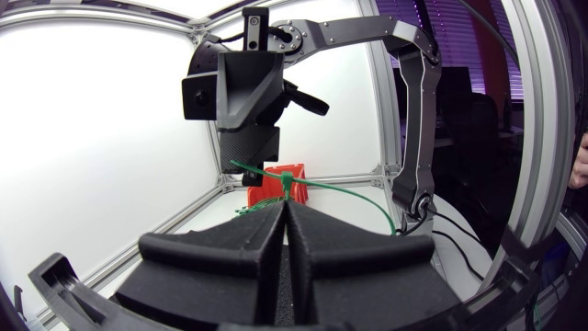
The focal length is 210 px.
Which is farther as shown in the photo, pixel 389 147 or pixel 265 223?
pixel 389 147

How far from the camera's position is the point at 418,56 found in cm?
28.6

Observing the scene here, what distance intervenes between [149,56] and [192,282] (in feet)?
2.736

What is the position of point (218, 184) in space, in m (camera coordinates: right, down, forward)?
(-0.314, 0.161, 0.933)

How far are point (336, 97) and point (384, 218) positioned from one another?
0.450 meters

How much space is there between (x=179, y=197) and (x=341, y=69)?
775 mm

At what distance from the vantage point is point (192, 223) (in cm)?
66.9

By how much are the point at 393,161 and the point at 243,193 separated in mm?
627

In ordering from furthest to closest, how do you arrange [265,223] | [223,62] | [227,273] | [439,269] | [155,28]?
[155,28] → [439,269] → [223,62] → [265,223] → [227,273]

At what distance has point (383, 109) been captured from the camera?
64.7 centimetres

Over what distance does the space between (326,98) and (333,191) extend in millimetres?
344

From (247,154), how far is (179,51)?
2.707ft

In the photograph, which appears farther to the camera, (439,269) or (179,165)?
(179,165)

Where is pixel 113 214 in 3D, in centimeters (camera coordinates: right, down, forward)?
(-51.3, 19.3, 44.3)

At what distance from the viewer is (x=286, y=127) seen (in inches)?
32.33

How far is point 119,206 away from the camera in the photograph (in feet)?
1.547

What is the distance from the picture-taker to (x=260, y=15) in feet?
0.447

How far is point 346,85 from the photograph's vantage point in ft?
2.316

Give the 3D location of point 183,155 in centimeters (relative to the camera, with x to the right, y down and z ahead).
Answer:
(-40.8, 2.3, 76.4)

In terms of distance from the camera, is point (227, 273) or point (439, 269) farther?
point (439, 269)

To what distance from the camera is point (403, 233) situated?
34.1 cm

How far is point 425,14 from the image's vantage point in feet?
5.302

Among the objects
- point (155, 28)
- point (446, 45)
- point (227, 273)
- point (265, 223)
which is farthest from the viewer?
point (446, 45)
